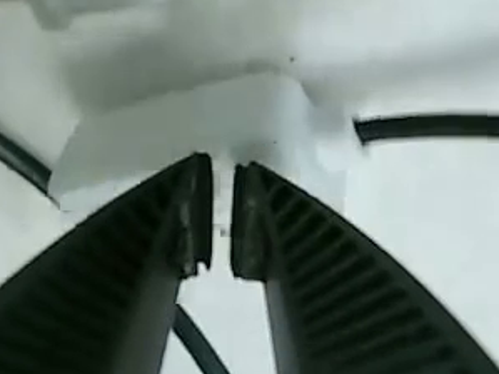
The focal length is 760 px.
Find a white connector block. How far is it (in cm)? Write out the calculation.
Position in the image: (256, 116)
Endpoints: (49, 189), (352, 131)
Apparent size = √((352 - 49)² + (189 - 131)²) = 309 px
Real size ≈ 5.8 cm
Depth = focal length · real size / apparent size = 760 · 5.8 / 309 = 14.3 cm
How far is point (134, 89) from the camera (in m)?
0.15
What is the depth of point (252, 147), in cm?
12.7
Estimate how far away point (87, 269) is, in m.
0.10
